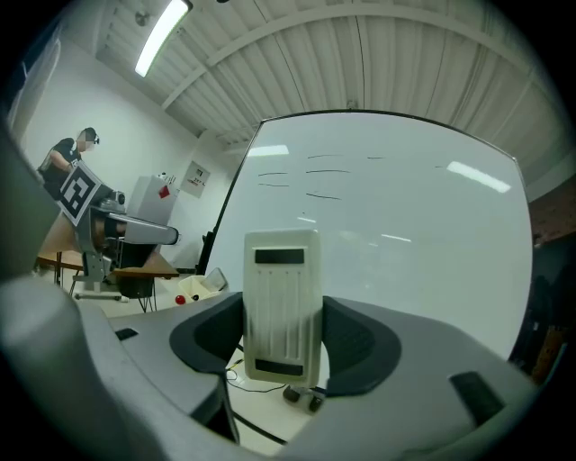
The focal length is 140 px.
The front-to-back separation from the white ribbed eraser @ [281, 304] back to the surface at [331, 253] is 9.1 inches.
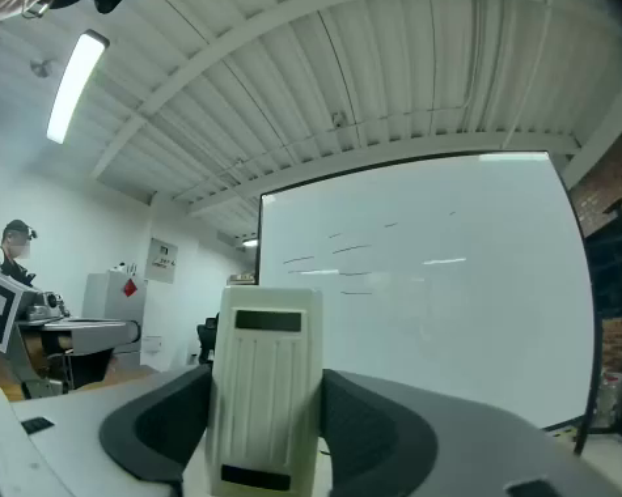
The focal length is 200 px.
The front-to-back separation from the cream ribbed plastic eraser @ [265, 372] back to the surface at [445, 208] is 19.7 inches.
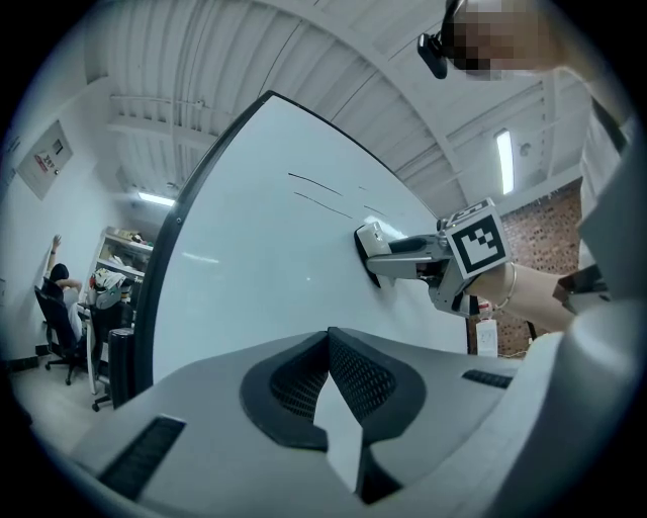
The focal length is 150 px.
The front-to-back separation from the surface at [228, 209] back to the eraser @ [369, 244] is 3.2 inches.
